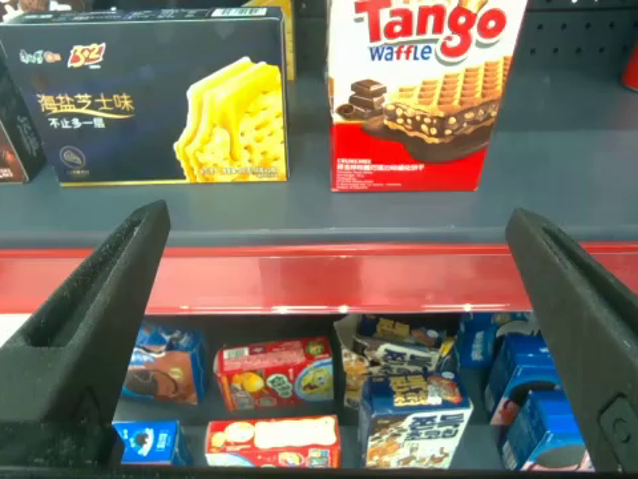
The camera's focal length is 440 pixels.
The depth of pixel 55,309 is 8.5 cm.
The distance of pixel 67,67 from pixel 532,451 is about 55.7 cm.
Pixel 605,39 lies at roughly 47.9 cm from the camera.
